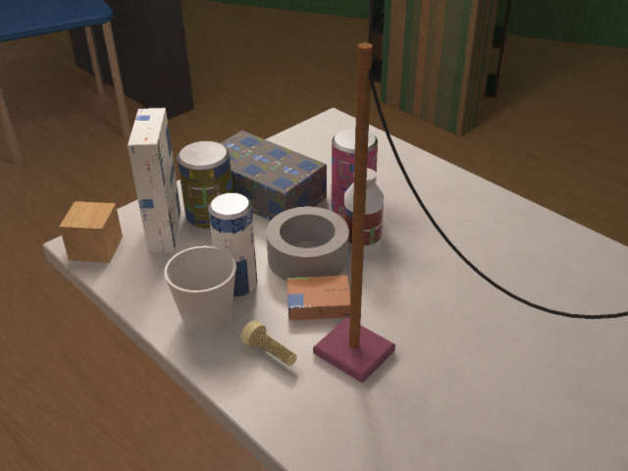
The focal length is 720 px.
Q1. Which is at less depth: the box near (274, 176) or the can near (235, 237)?
a. the can
b. the box
A1. a

Q2. Which is at less depth: the point at (376, 349) or the point at (518, 273)?
a. the point at (518, 273)
b. the point at (376, 349)
A2. b

Q3. Which is at less depth: the point at (584, 116) or the point at (255, 284)?
a. the point at (584, 116)
b. the point at (255, 284)
A3. b

